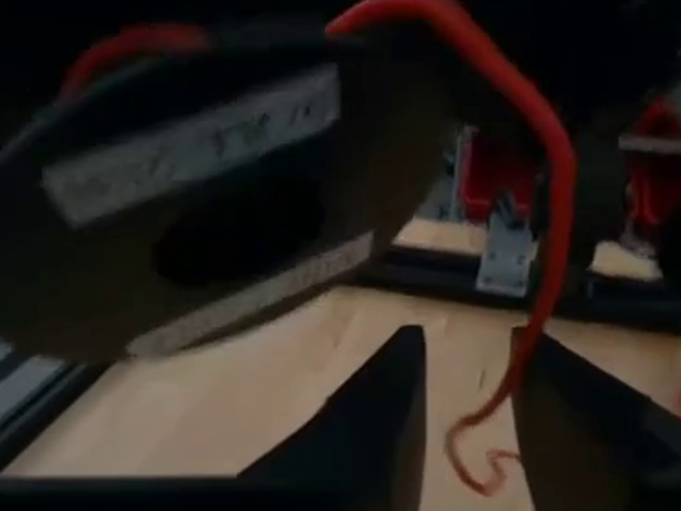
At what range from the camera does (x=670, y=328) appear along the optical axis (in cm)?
53.2

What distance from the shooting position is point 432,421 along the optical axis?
450 mm

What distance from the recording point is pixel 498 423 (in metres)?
0.445

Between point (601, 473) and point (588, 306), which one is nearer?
point (601, 473)

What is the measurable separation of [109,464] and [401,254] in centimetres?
35.0

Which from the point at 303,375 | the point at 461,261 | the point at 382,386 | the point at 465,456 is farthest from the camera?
the point at 461,261

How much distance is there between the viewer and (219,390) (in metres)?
0.489

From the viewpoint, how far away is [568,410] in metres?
0.072

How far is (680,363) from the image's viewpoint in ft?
1.636

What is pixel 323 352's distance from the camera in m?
0.528

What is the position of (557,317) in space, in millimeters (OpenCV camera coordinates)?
(215, 61, 568)

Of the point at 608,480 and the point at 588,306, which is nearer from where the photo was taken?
the point at 608,480

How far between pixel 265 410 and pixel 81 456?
0.414 feet

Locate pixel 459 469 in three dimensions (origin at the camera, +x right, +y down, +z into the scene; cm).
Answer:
(8.3, 14.7, 40.2)

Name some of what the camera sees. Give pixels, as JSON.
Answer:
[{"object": "black spool", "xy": [177, 192]}, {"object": "wire", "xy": [555, 256]}]

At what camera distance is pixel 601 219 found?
1.680ft

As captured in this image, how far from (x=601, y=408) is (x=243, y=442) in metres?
0.400

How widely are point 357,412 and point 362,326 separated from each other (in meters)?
0.494
